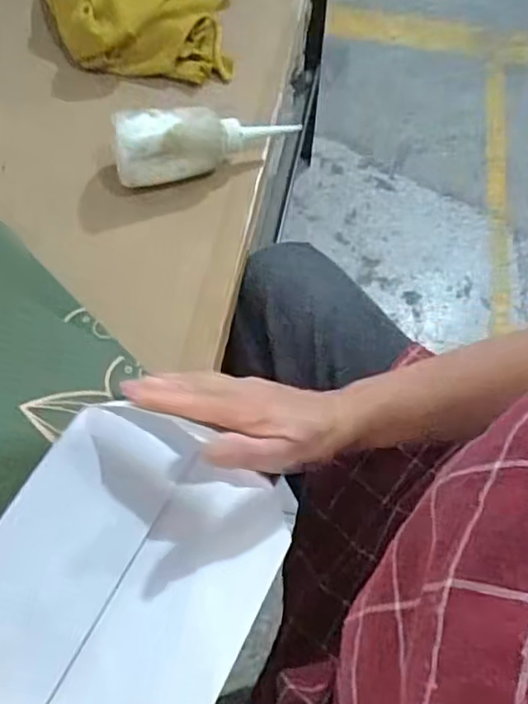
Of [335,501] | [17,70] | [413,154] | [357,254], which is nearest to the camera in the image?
[335,501]

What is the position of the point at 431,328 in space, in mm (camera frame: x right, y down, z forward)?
(364, -53, 1391)

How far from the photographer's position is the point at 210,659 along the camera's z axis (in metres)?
0.383

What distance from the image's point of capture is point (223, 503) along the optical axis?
42.8cm

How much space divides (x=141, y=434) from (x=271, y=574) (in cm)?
12.3

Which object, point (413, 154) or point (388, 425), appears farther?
point (413, 154)

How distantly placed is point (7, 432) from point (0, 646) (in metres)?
0.132

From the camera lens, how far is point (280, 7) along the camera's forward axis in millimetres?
786

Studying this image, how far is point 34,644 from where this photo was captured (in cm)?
35.7

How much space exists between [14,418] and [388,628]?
11.46 inches

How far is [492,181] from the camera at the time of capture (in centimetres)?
166.6

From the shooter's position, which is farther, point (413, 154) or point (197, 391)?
point (413, 154)

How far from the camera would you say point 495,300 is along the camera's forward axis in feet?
4.748

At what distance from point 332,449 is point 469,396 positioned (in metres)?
0.094

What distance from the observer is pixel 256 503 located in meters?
0.428

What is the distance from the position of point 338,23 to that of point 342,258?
3.022 ft

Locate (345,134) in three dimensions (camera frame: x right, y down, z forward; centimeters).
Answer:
(21.4, -57.3, 165.8)

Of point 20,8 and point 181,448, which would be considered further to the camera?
point 20,8

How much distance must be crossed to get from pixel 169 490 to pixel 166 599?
0.068 meters

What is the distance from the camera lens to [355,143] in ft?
5.432

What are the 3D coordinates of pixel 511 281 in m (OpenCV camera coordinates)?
(0.576, -0.166, 1.483)

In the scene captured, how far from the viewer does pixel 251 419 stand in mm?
395

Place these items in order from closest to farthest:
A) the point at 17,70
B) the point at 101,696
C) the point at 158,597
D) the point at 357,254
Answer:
the point at 101,696
the point at 158,597
the point at 17,70
the point at 357,254
